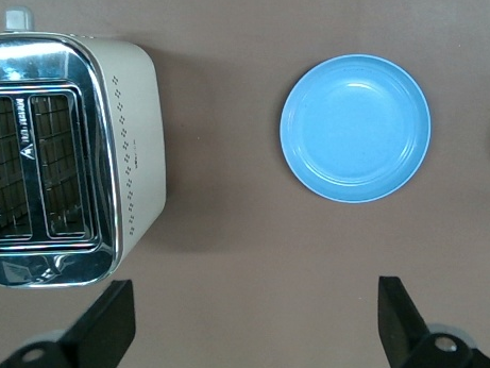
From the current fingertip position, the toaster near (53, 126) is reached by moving 8.6in left, 1.8in up and 9.5in forward.
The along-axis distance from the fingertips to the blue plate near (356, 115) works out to 15.5in.
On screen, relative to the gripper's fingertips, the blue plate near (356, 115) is higher.
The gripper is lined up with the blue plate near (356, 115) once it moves 4.1in right and 1.9in up.
